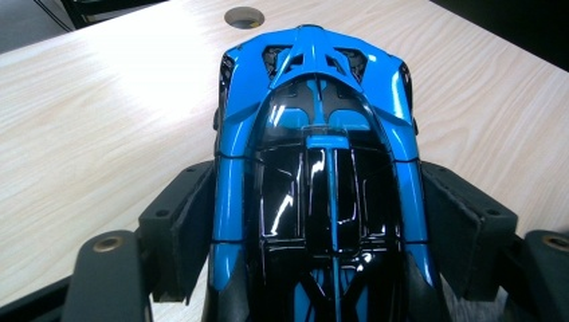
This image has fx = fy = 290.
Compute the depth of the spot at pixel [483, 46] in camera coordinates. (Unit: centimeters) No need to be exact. I'd say 37 cm.
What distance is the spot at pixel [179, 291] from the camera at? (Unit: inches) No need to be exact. Roughly 3 in.
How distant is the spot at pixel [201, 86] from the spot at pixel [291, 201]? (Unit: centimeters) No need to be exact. That's roughly 24 cm.
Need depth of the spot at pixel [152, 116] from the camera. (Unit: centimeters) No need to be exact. 26 cm or so.
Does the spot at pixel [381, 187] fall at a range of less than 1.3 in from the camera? no
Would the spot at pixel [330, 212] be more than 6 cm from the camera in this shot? yes
